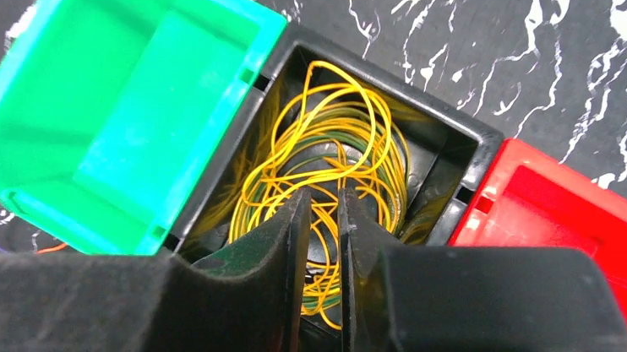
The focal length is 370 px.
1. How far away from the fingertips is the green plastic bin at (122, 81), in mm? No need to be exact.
194
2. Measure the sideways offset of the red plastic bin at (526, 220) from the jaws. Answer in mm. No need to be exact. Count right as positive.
131
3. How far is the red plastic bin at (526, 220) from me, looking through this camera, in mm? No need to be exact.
242
